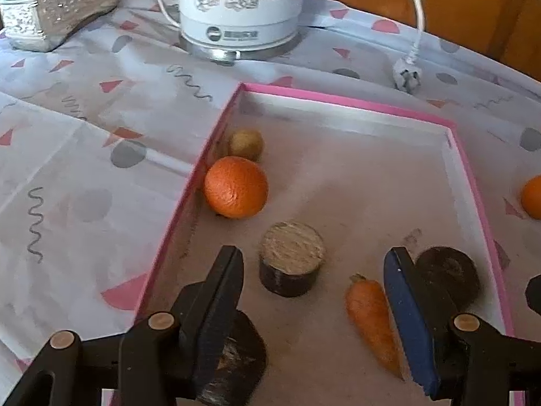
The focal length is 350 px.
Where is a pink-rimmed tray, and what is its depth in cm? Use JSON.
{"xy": [419, 173], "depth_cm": 27.2}
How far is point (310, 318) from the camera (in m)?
0.174
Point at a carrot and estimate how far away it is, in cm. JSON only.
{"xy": [373, 322], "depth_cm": 16.1}
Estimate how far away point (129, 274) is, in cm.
17.7
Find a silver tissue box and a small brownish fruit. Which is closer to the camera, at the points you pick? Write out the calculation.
Silver tissue box: pixel (57, 1), depth: about 33.5 cm
Small brownish fruit: pixel (246, 144), depth: about 23.8 cm
Depths: 23.8 < 33.5
Closer to the camera: small brownish fruit
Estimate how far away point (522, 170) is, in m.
0.307
